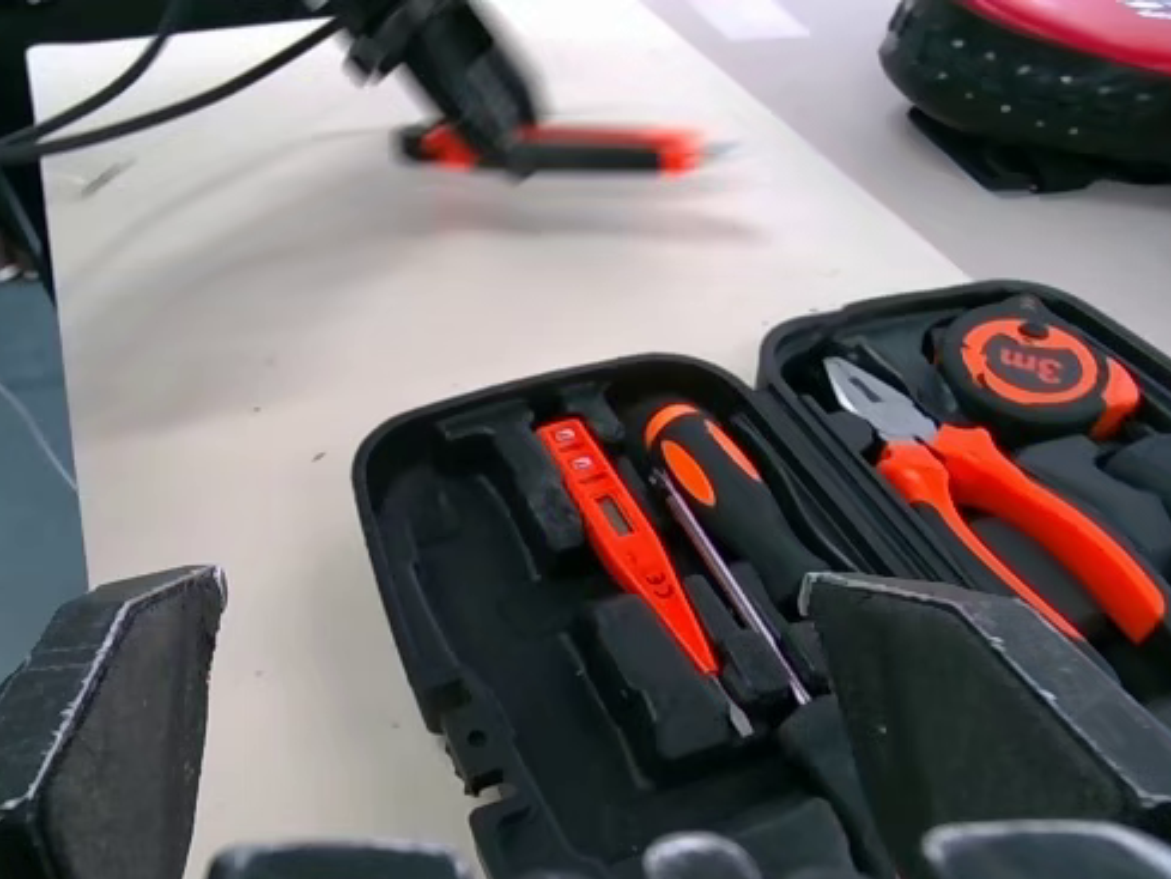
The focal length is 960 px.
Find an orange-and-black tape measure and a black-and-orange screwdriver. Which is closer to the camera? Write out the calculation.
Orange-and-black tape measure: pixel (1026, 372), depth ≈ 32.7 cm
Black-and-orange screwdriver: pixel (621, 537), depth ≈ 28.5 cm
Compare the depths: 28.5 < 32.7
Closer: black-and-orange screwdriver
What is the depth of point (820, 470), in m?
0.296
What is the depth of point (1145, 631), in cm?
26.4
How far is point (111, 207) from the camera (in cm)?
44.3
